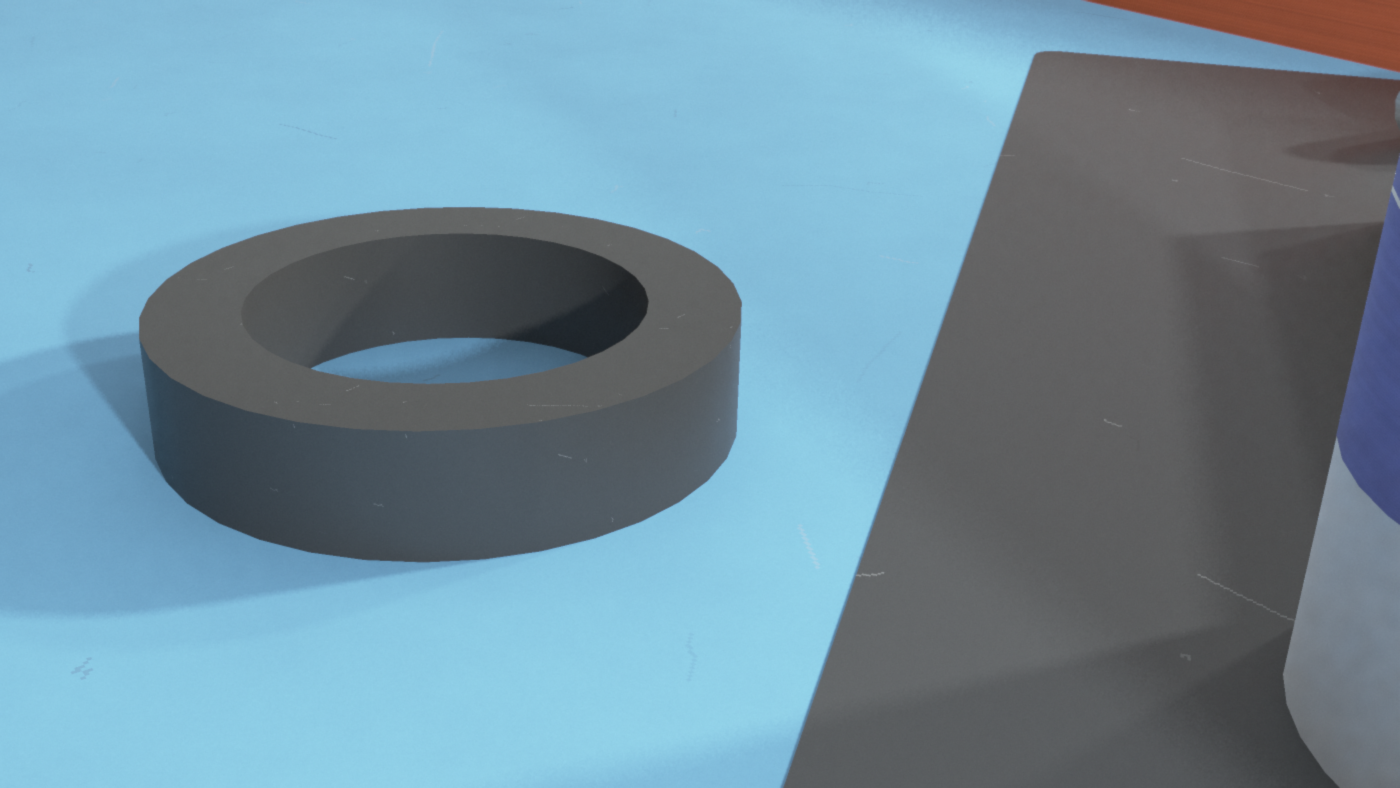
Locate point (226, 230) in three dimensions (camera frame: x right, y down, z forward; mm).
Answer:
(-121, -42, 398)

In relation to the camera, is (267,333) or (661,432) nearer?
(661,432)

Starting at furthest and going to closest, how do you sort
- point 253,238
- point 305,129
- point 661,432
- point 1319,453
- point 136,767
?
point 305,129
point 253,238
point 1319,453
point 661,432
point 136,767

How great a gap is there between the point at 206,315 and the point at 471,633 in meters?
0.09

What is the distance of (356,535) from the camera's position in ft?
0.83

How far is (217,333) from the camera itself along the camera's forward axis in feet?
0.91

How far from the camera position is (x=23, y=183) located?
0.43 meters

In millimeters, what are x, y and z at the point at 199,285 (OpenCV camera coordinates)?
(-96, -21, 298)

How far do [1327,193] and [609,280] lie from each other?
0.24 m

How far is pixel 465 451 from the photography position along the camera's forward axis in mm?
247

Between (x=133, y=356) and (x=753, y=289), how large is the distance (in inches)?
5.51

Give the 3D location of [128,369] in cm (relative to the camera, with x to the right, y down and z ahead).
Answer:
(-11.7, -0.5, 32.0)

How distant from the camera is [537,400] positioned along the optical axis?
25.6 cm

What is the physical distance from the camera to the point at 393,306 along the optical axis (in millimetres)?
332

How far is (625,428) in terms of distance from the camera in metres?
0.26

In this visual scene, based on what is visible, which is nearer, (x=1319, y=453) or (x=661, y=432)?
(x=661, y=432)

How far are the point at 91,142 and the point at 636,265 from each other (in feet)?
0.76

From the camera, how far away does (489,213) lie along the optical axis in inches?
13.46

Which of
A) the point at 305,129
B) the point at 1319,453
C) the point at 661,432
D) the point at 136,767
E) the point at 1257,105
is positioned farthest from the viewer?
the point at 1257,105

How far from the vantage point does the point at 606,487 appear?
26.1 centimetres

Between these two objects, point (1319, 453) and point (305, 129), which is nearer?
point (1319, 453)

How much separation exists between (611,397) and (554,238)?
0.08 meters

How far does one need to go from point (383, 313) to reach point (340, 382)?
73 millimetres
